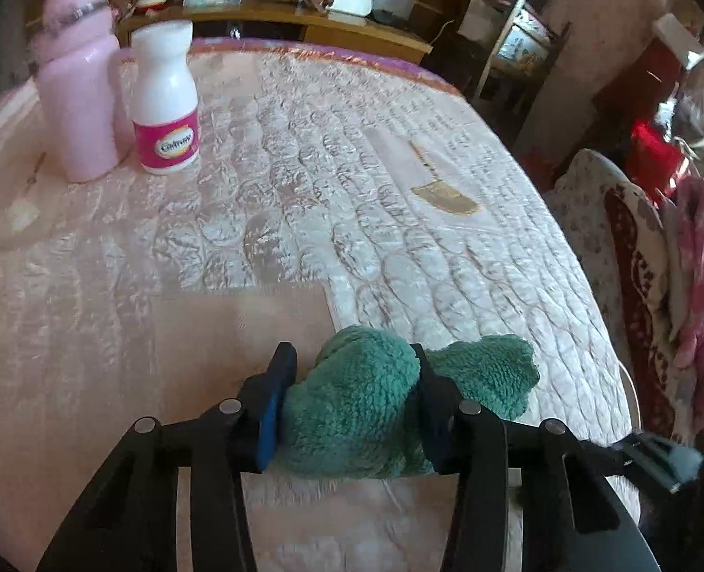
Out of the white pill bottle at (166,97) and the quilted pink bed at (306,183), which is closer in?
The white pill bottle
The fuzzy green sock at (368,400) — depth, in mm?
88 millimeters
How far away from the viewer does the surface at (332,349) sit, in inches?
4.4 inches
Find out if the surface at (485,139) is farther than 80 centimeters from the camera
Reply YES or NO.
NO
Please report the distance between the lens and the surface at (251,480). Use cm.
10.8 centimeters
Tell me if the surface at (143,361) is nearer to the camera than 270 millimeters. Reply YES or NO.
YES
